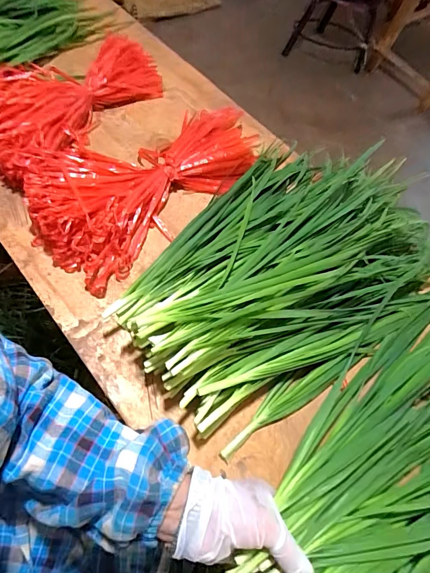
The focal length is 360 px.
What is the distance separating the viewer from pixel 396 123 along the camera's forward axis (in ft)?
5.36

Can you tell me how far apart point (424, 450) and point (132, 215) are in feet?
1.35

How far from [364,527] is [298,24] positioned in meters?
2.08

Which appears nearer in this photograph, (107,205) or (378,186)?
(107,205)

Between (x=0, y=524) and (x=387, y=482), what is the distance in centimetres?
37.4

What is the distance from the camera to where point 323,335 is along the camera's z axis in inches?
16.76

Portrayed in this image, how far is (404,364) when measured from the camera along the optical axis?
1.432 feet

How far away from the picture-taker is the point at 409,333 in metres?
0.47

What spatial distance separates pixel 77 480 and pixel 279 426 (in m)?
0.21

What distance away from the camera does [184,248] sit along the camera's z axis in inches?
17.41

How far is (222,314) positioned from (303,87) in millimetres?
1651

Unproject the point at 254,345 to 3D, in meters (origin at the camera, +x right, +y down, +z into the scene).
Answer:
(0.040, 0.063, 0.392)

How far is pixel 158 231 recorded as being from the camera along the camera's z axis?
481 millimetres

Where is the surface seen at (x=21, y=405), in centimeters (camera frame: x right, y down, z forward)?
(-16.0, 9.8, 28.2)

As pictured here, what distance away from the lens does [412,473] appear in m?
0.38

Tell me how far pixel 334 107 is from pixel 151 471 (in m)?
1.71

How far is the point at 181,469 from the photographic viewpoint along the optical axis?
0.30 metres

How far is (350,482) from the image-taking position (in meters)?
0.35

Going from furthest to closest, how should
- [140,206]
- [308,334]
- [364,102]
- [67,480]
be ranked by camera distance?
[364,102], [140,206], [308,334], [67,480]

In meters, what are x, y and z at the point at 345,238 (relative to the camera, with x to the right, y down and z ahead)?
(0.150, -0.057, 0.437)

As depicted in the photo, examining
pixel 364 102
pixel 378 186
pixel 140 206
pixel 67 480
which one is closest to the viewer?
pixel 67 480

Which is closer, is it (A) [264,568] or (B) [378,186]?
(A) [264,568]

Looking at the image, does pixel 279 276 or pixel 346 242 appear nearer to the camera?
pixel 279 276
